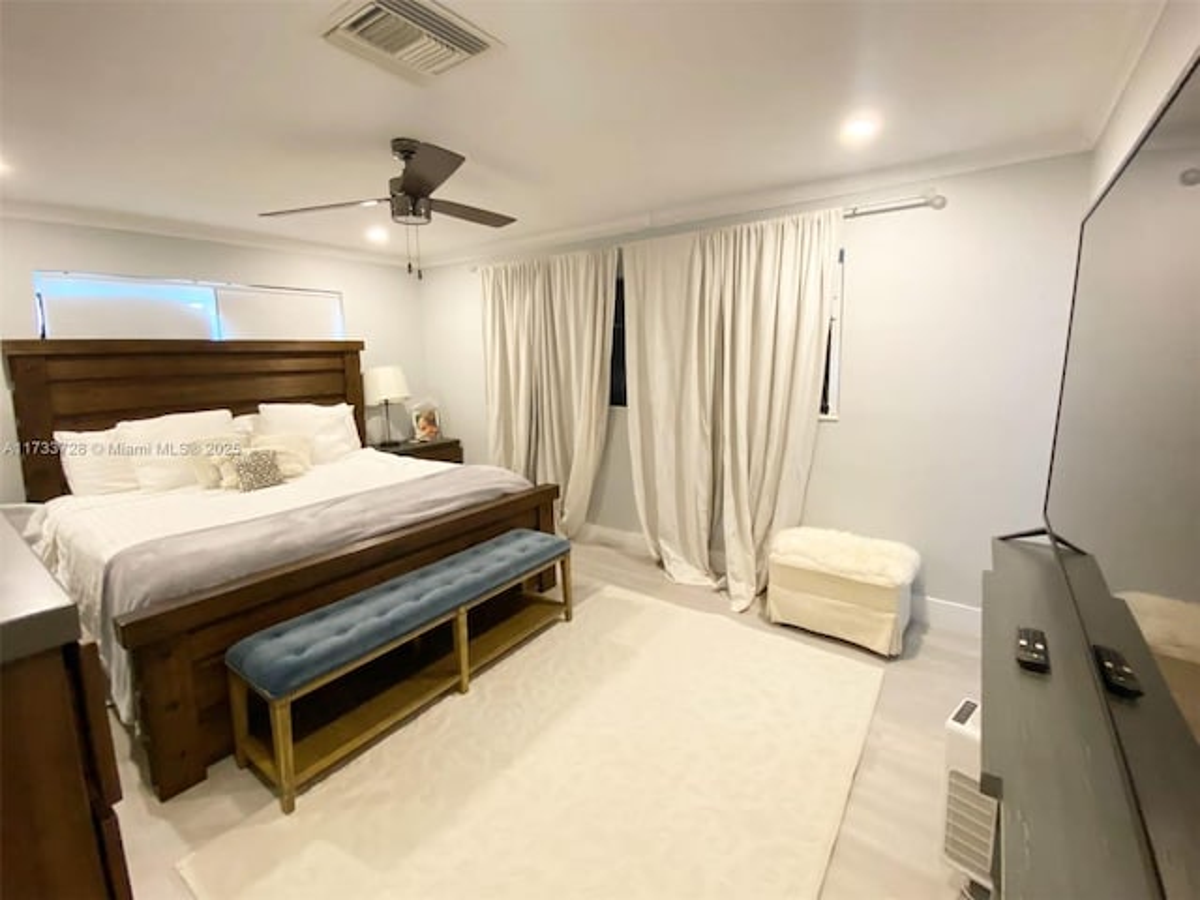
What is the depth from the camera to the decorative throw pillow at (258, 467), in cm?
317.2
